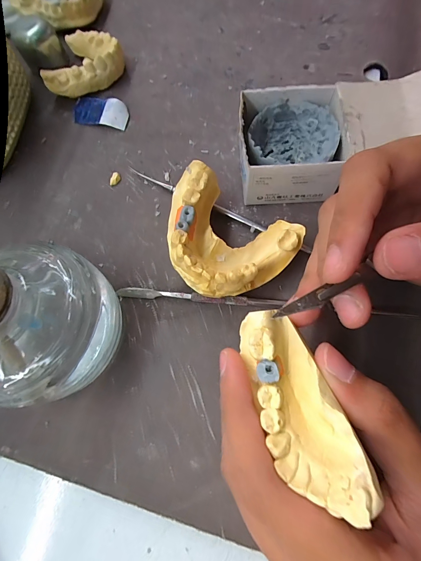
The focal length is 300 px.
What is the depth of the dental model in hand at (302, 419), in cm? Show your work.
Edges: (253, 311), (363, 529)
Real size ≈ 8.0 cm
Apparent size = √((363 − 253)² + (529 − 311)²) = 244 px
Depth = focal length × real size / apparent size = 300 × 8.0 / 244 = 9.8 cm
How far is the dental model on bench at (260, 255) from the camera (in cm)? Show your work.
Edges: (173, 192), (288, 265)
Real size ≈ 7.3 cm
Apparent size = √((288 − 173)² + (265 − 192)²) = 136 px
Depth = focal length × real size / apparent size = 300 × 7.3 / 136 = 16.1 cm
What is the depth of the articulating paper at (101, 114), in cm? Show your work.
Edges: (74, 107), (129, 116)
Real size ≈ 4.0 cm
Apparent size = √((129 − 74)² + (116 − 107)²) = 56 px
Depth = focal length × real size / apparent size = 300 × 4.0 / 56 = 21.4 cm
